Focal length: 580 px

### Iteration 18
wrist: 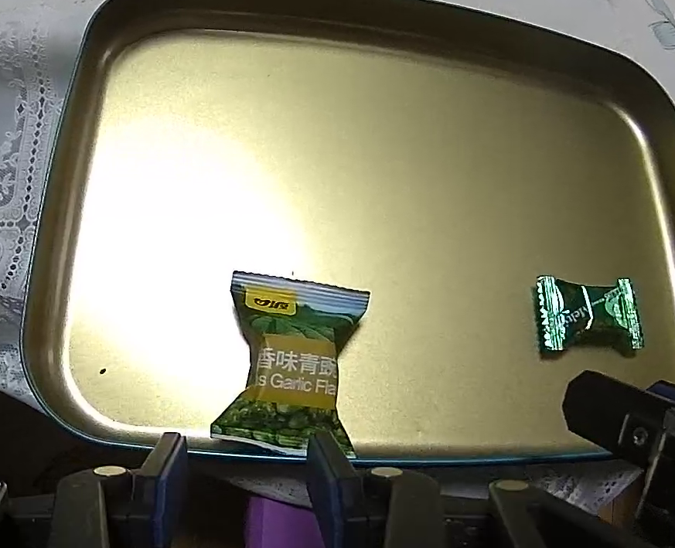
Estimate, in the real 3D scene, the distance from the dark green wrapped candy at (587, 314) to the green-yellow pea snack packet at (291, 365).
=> Estimated: 13.7 centimetres.
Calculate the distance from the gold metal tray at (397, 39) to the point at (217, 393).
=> Approximately 19.5 centimetres.

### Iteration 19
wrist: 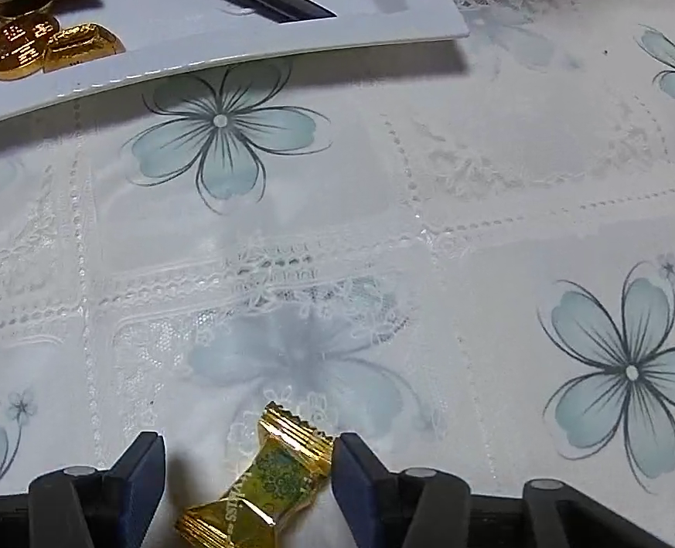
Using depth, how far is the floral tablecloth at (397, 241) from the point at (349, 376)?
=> Roughly 5.2 centimetres.
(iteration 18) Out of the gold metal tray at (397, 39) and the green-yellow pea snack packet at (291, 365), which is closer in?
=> Pretty sure it's the green-yellow pea snack packet.
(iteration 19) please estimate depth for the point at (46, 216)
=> The camera is 20.4 centimetres from the point at (46, 216).
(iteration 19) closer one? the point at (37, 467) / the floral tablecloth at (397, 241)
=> The point at (37, 467) is the nearer one.
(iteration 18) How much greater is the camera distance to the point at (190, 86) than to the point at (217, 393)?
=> Estimated 3.9 centimetres.
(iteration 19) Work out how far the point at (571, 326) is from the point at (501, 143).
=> Just about 7.9 centimetres.
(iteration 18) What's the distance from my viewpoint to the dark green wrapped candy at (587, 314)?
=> 24.3 centimetres or so.
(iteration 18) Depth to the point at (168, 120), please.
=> Approximately 24.7 centimetres.
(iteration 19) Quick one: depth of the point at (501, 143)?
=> 22.6 centimetres.
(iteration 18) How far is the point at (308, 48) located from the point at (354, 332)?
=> Best guess: 14.4 centimetres.
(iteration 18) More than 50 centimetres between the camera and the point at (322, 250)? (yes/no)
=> no
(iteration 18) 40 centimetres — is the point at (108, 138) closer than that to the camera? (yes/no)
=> yes
